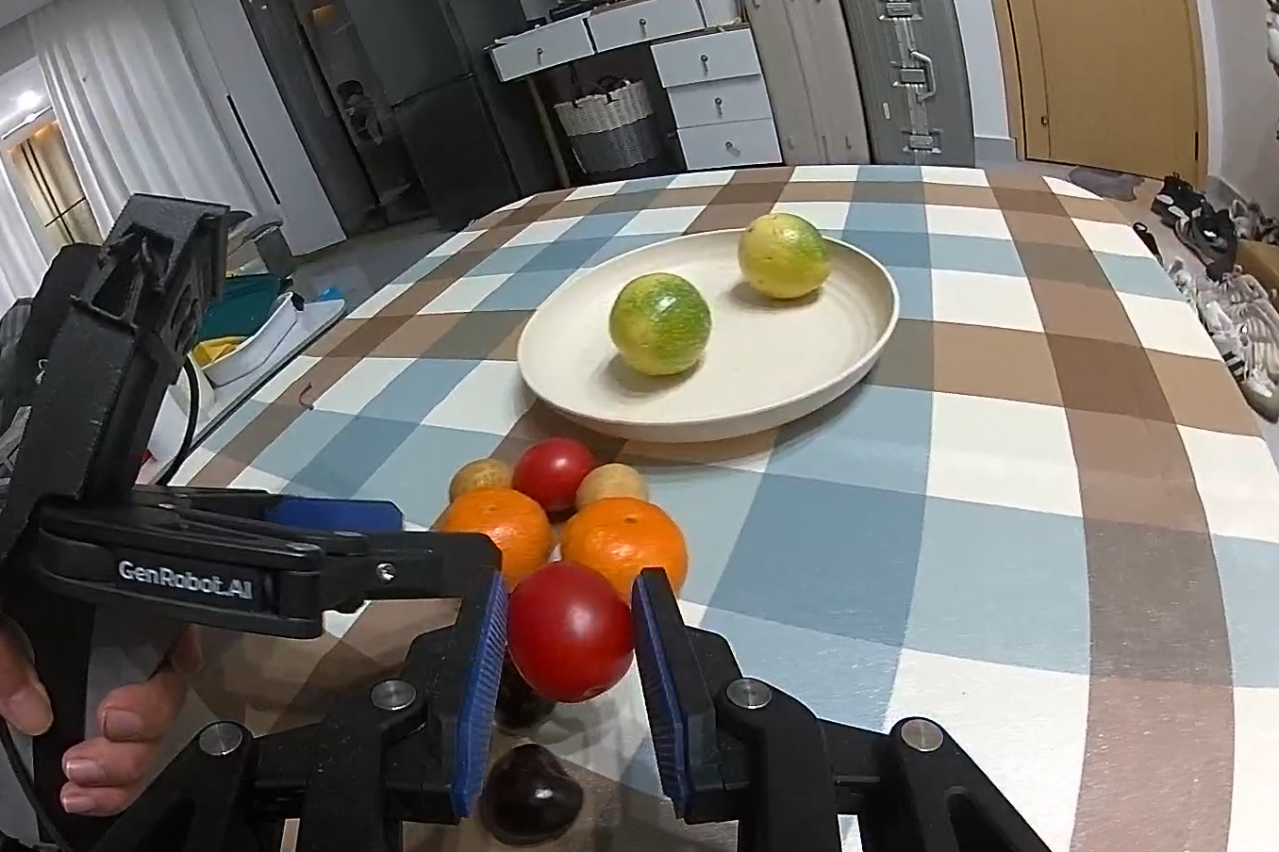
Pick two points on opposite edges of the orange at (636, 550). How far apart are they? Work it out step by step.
Real size ≈ 4.0 cm
Opposite edges: (578, 511), (683, 582)
Size in the image = √((683 - 578)² + (582 - 511)²) = 127 px
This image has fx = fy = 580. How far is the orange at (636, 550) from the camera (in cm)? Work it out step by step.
Distance = focal length × real size / size in the image = 580 × 4.0 / 127 = 18.3 cm
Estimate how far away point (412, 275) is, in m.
0.573
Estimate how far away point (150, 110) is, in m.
2.398
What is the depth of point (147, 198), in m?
0.116
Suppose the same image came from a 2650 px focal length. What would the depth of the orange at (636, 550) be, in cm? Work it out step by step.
Distance = focal length × real size / size in the image = 2650 × 4.0 / 127 = 83.5 cm
